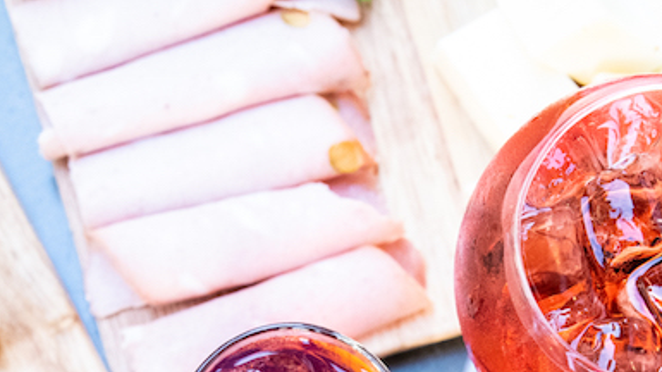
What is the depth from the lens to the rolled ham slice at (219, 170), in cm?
84.8
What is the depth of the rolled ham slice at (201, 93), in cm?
84.9
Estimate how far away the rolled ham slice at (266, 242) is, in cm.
84.0
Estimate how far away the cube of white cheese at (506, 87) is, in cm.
83.2
